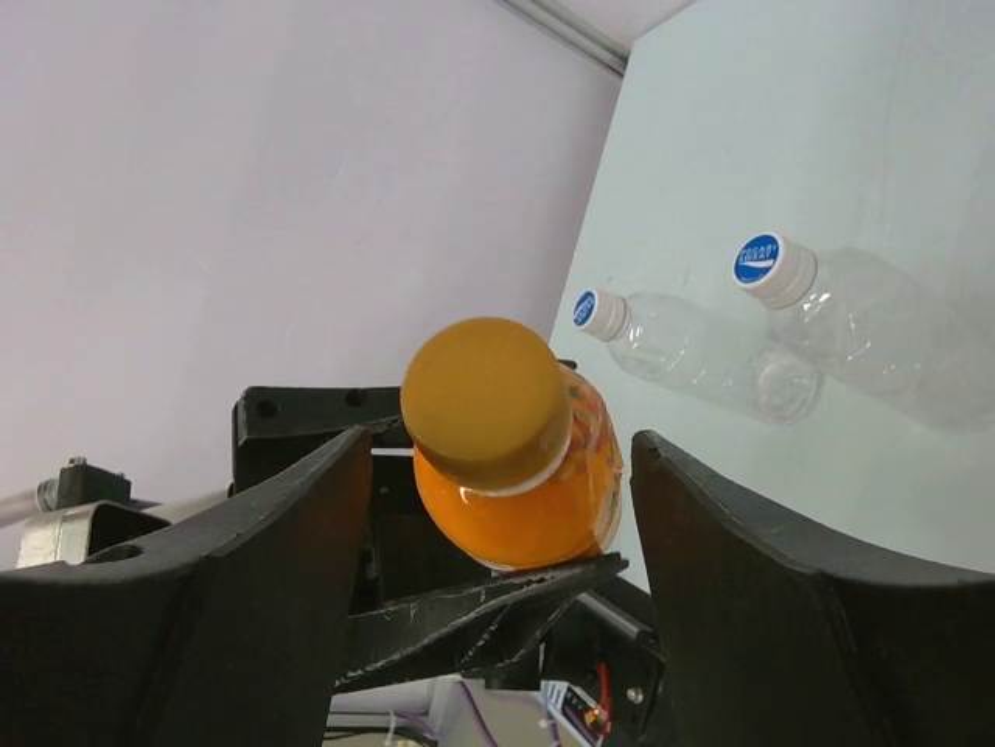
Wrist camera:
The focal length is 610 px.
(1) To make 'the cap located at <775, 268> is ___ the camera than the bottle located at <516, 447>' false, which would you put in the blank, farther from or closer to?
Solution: closer to
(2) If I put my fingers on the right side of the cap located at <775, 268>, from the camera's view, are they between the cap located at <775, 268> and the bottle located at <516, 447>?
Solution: no
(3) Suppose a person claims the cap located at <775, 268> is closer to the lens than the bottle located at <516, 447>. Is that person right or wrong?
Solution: wrong
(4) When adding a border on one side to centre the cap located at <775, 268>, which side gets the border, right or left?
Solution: right
